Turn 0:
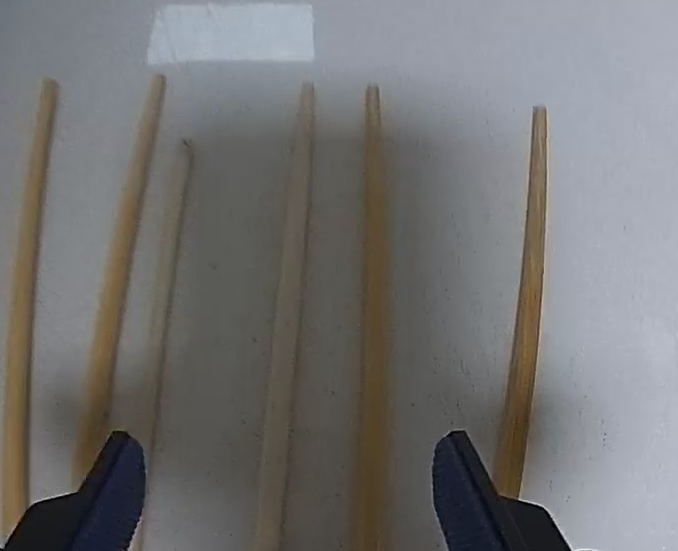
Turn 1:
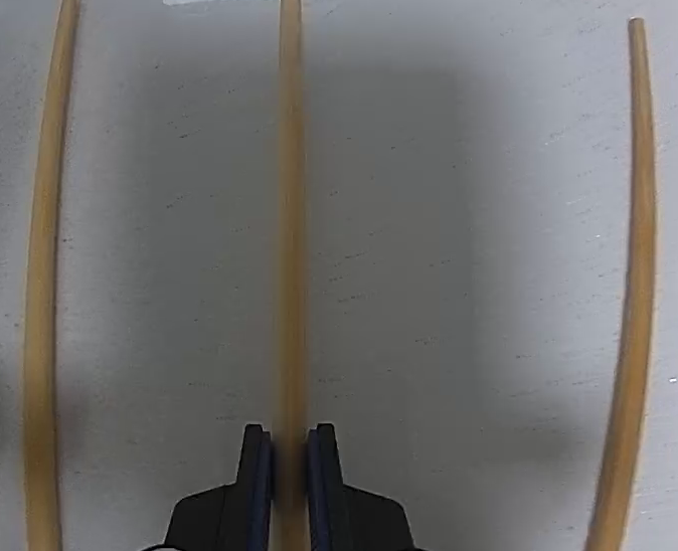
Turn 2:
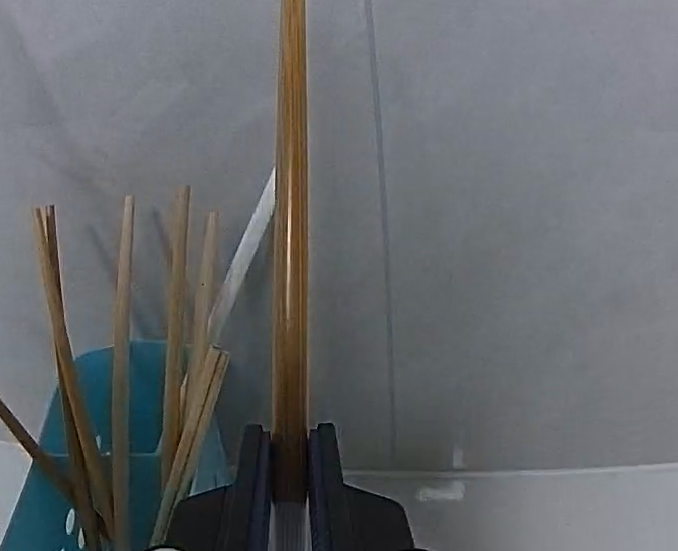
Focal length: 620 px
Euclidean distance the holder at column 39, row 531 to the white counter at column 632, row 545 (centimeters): 32.7
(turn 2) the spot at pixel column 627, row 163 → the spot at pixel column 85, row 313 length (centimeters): 28.5
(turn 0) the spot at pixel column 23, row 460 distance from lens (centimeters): 16.0
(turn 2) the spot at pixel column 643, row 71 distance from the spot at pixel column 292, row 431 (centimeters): 19.8
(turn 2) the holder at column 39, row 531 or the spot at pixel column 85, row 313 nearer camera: holder at column 39, row 531
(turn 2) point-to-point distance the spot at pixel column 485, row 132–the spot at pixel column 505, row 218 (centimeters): 4.2
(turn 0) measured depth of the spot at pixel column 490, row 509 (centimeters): 8.9
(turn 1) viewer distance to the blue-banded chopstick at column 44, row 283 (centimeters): 14.2
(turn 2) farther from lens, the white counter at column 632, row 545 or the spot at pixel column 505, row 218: white counter at column 632, row 545
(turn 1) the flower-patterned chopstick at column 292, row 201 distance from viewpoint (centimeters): 15.1
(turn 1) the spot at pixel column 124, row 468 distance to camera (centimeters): 13.5
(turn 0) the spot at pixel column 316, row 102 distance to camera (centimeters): 20.4
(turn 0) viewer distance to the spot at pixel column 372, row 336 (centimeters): 18.1
